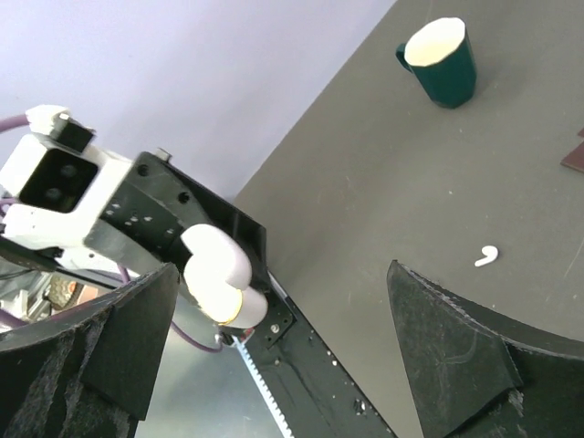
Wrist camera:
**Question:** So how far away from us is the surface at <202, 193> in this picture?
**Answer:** 0.248 metres.

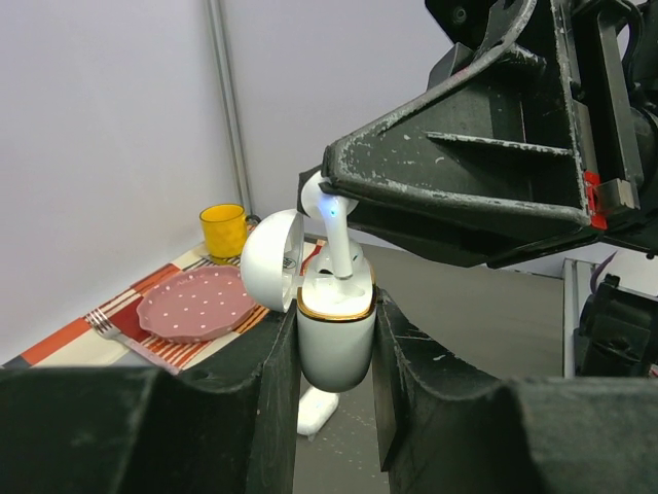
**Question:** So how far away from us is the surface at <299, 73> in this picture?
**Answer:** 0.808 metres.

